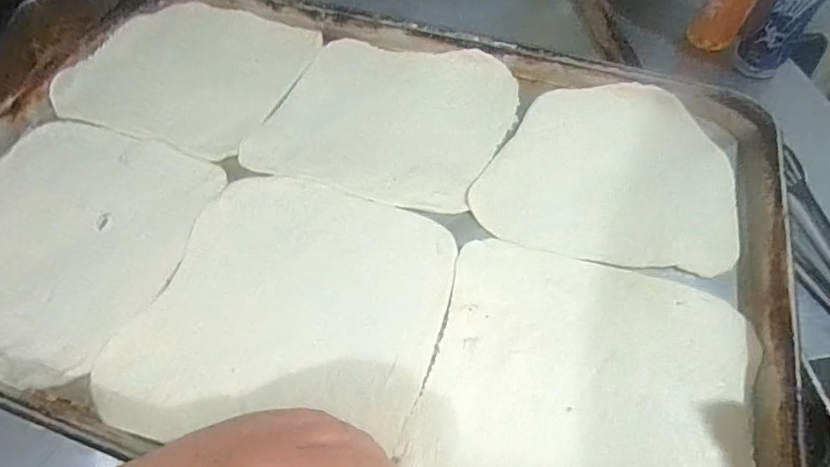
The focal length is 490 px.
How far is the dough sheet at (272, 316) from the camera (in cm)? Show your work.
Endpoints: (97, 357), (431, 357)
Actual size ≈ 22.2 cm
Apparent size = 431 − 97 = 334 px
Depth = focal length × actual size / apparent size = 490 × 22.2 / 334 = 32.6 cm
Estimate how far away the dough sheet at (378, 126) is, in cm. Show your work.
Endpoints: (239, 162), (517, 84)
Actual size ≈ 25.0 cm
Apparent size = √((517 − 239)² + (162 − 84)²) = 289 px
Depth = focal length × actual size / apparent size = 490 × 25.0 / 289 = 42.4 cm
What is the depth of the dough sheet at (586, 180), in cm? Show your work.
Endpoints: (467, 196), (739, 230)
Actual size ≈ 21.7 cm
Apparent size = √((739 − 467)² + (230 − 196)²) = 274 px
Depth = focal length × actual size / apparent size = 490 × 21.7 / 274 = 38.8 cm
